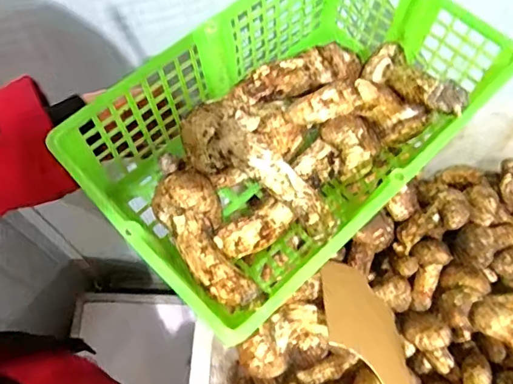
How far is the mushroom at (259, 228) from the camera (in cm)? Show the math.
Opposite edges: (221, 250), (291, 210)
Real size ≈ 6.9 cm
Size in the image = √((291 - 221)² + (250 - 210)²) = 81 px
Focal length ≈ 480 px
Depth = focal length · real size / size in the image = 480 · 6.9 / 81 = 40.9 cm
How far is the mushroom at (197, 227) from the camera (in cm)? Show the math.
Opposite edges: (169, 174), (251, 305)
Real size ≈ 12.2 cm
Size in the image = √((251 - 169)² + (305 - 174)²) = 155 px
Depth = focal length · real size / size in the image = 480 · 12.2 / 155 = 37.8 cm
